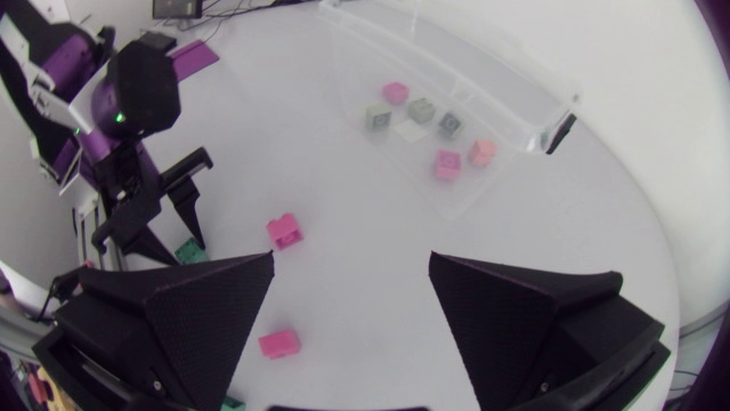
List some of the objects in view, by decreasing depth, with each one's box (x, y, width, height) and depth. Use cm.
gray toy block: [366, 103, 26, 28]; 30.0 cm
pink toy block: [267, 213, 36, 36]; 25.2 cm
green toy block: [175, 237, 35, 28]; 24.4 cm
pink toy block: [382, 82, 27, 23]; 23.6 cm
gray toy block: [407, 98, 29, 26]; 21.9 cm
gray toy block: [439, 112, 25, 27]; 19.5 cm
pink toy block: [259, 329, 42, 31]; 19.5 cm
pink toy block: [469, 139, 28, 27]; 18.4 cm
clear plastic container: [319, 0, 260, 219]; 14.8 cm

